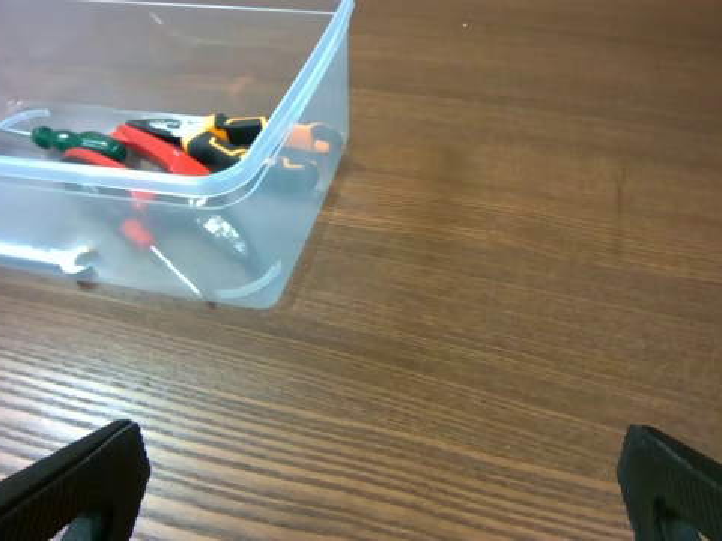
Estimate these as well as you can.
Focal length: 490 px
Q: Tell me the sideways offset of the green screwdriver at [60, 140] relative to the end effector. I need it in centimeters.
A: 23.0 to the left
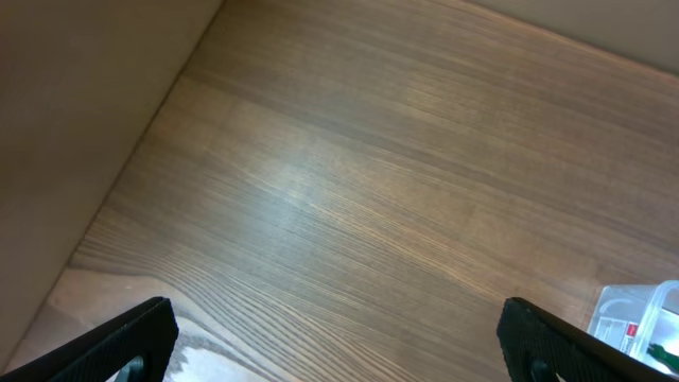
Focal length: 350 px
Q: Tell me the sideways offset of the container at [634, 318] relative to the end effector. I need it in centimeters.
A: 28.9 to the right
